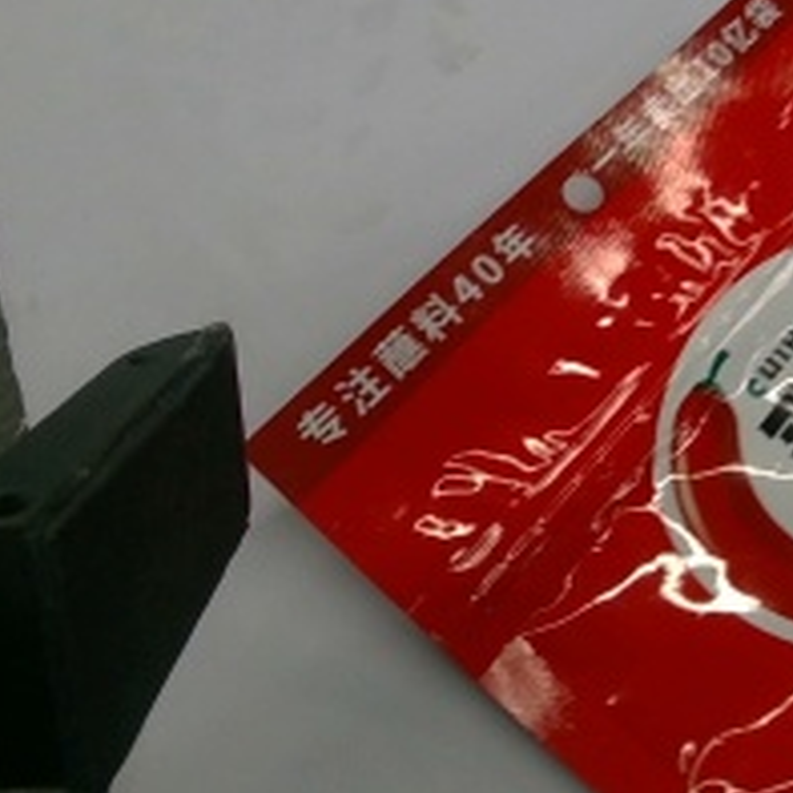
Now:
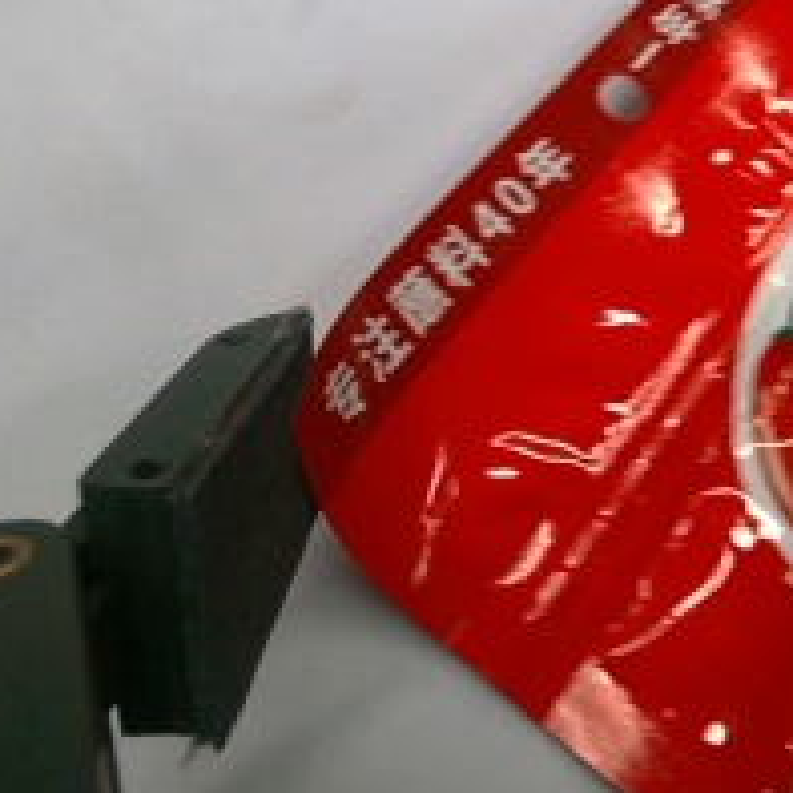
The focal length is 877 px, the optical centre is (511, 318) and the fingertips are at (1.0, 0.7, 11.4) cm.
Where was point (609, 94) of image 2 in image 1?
[572, 189]
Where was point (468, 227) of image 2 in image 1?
[447, 294]
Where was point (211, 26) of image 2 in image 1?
[282, 160]
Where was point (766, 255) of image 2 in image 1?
[695, 321]
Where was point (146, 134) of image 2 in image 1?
[229, 244]
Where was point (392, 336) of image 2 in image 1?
[374, 380]
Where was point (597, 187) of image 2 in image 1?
[556, 263]
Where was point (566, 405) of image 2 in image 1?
[515, 438]
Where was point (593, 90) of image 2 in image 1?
[559, 186]
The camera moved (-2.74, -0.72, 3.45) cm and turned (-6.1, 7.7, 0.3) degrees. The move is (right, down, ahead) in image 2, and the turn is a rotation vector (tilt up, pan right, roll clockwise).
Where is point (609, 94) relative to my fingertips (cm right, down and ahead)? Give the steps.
Match in image 1: (572, 189)
Lens distortion: small
With the camera's turn undone = (572, 189) rotated by (6.1, -7.7, -0.3) degrees = (453, 92)
Disparity in x = 453 - 609 = -156 px
Pixels from centre = 453 - 511 = -58 px
Depth = (focal length × move right - pixels from centre × move ahead) / disparity = (877 × (-2.74) - (-58) × 3.45) / (-156) = (-2402.98 - (-200.1)) / (-156) = -2202.88 / (-156) = 14.1 cm
Right of the camera = (x - centre x) × depth / focal length = (609 - 511) × 14.1 / 877 = 1.6 cm
Down from the camera = (y - centre y) × depth / focal length = (94 - 318) × 14.1 / 877 = -3.6 cm
From the fingertips = (right, down, depth) - fingertips = (1.6, -3.6, 14.1) - (1.0, 0.7, 11.4) = (0.6, -4.3, 2.7) cm
Is that point where the fingertips would close? no
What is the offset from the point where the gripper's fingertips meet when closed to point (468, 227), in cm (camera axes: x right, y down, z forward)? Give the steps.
Match in image 1: (447, 294)
Lens distortion: small
With the camera's turn undone = (447, 294) rotated by (6.1, -7.7, -0.3) degrees = (325, 199)
Disparity in x = 325 - 468 = -143 px
Pixels from centre = 325 - 511 = -186 px
Depth = (focal length × move right - pixels from centre × move ahead) / disparity = (877 × (-2.74) - (-186) × 3.45) / (-143) = (-2402.98 - (-641.7)) / (-143) = -1761.28 / (-143) = 12.3 cm
Right of the camera = (x - centre x) × depth / focal length = (468 - 511) × 12.3 / 877 = -0.6 cm
Down from the camera = (y - centre y) × depth / focal length = (227 - 318) × 12.3 / 877 = -1.3 cm
From the fingertips = (right, down, depth) - fingertips = (-0.6, -1.3, 12.3) - (1.0, 0.7, 11.4) = (-1.6, -2.0, 0.9) cm
Is that point where the fingertips would close? no
